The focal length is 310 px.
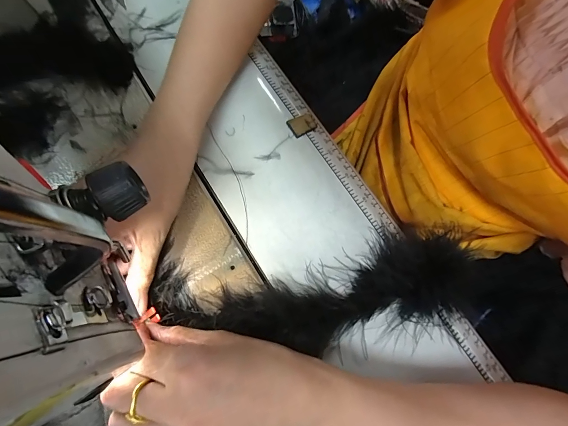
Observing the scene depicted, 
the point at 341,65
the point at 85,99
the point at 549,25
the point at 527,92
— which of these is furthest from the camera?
the point at 341,65

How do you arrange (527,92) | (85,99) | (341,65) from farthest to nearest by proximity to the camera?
(341,65) → (85,99) → (527,92)

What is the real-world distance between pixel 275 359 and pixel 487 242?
12.13 inches

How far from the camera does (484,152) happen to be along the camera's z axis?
9.31 inches

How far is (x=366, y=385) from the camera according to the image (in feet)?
0.605

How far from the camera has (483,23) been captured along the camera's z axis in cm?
18.7

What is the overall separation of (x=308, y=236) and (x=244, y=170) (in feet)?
0.252

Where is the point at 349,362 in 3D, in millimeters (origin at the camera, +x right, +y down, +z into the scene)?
(47, 108, 221)

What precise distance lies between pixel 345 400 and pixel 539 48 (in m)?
0.233

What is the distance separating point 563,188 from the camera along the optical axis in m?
0.181

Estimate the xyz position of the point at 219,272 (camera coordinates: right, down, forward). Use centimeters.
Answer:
(-5.1, 4.7, 23.8)

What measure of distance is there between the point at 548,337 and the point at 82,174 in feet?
2.261

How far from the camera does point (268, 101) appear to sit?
0.270m

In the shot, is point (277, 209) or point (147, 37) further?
point (147, 37)

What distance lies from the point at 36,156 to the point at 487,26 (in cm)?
34.5

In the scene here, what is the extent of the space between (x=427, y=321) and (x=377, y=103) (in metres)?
0.299

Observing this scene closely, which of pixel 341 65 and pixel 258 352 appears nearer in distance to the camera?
pixel 258 352

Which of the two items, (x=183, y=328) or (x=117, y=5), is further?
(x=117, y=5)

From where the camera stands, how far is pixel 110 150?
0.848ft

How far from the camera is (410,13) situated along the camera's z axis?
0.556 meters

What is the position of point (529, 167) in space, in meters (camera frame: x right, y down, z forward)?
(0.160, -0.030, 0.199)

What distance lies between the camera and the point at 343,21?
61.8cm

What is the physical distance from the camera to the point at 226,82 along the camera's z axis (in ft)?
0.812
